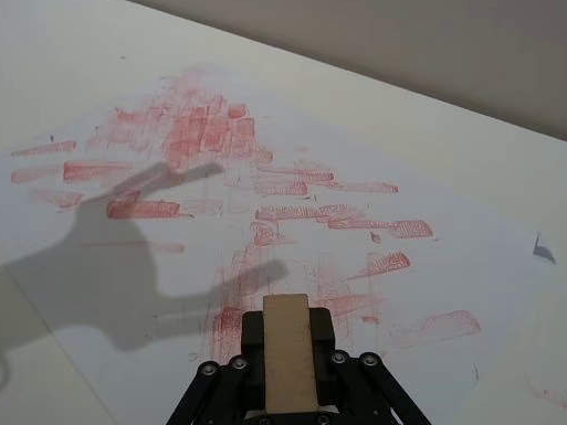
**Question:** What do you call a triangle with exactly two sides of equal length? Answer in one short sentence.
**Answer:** It is called an isosceles triangle.

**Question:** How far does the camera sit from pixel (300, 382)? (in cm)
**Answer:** 14.5 centimeters

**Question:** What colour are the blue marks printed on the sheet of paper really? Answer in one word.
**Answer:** Red

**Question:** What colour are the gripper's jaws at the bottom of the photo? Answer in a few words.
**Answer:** They are black.

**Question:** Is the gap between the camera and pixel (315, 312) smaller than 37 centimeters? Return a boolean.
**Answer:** True

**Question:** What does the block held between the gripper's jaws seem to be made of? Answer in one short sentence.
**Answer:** The block seems to be made of wood.

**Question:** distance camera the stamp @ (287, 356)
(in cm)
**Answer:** 15.0 centimeters

